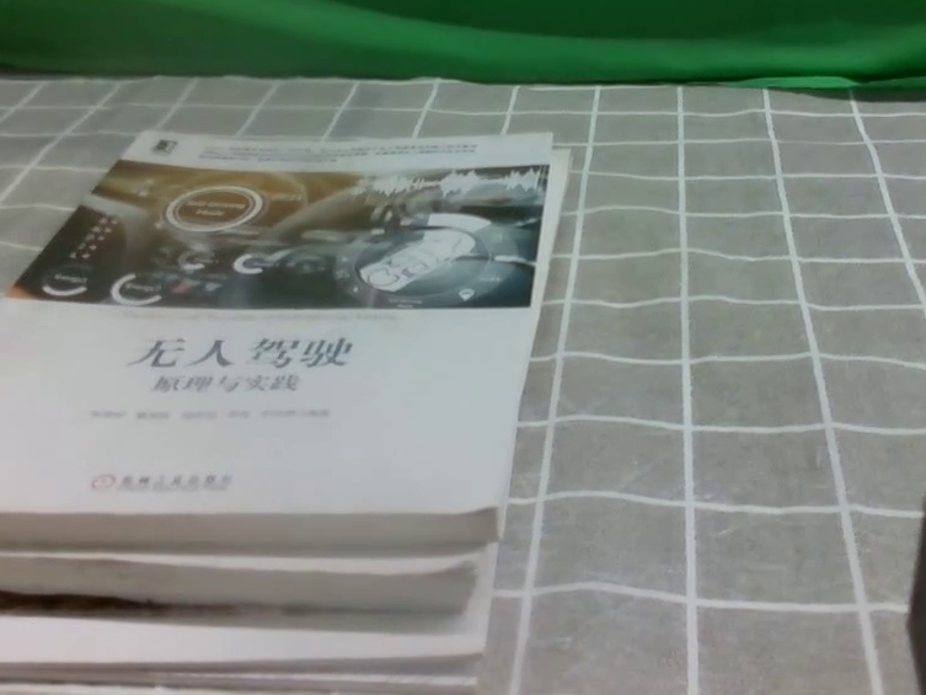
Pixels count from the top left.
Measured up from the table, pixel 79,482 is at 3.6 cm.
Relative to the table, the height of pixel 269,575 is 2.0 cm.
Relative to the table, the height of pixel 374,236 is 3.6 cm.
